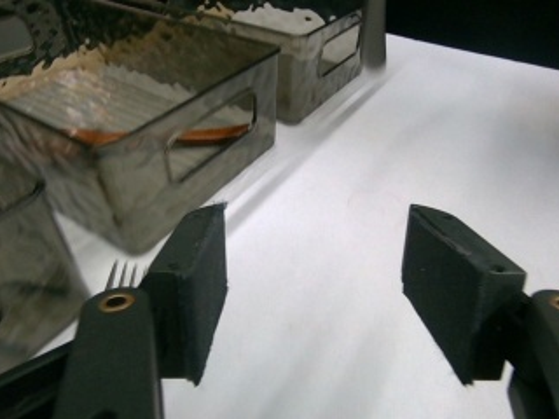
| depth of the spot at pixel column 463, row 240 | 3.1 in. |
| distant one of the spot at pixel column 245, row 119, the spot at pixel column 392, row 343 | The spot at pixel column 245, row 119. |
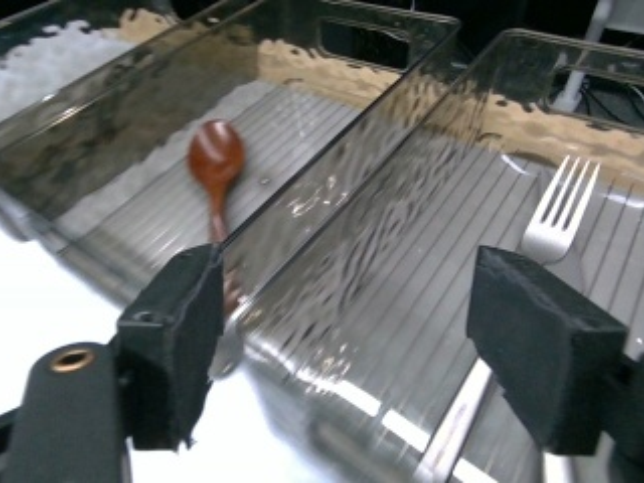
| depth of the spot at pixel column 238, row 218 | 11.1 in. |
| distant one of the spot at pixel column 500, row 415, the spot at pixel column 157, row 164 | The spot at pixel column 157, row 164. |
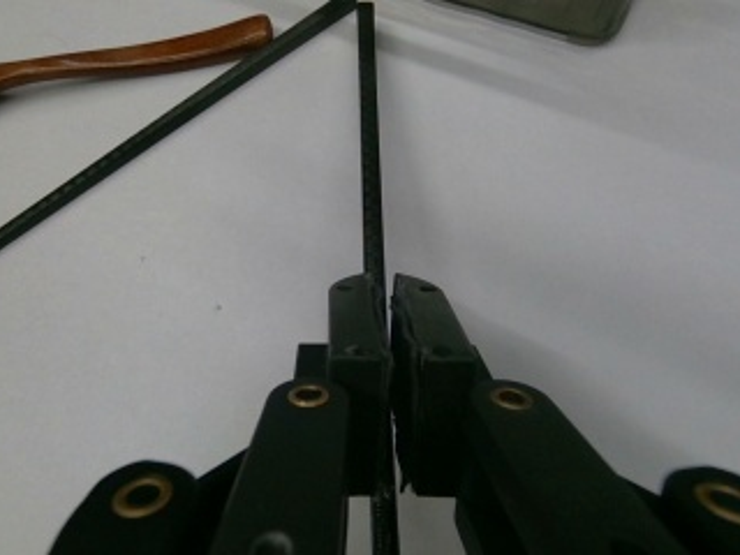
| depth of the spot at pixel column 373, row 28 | 7.3 in. |
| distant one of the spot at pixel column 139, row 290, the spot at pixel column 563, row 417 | The spot at pixel column 139, row 290. |
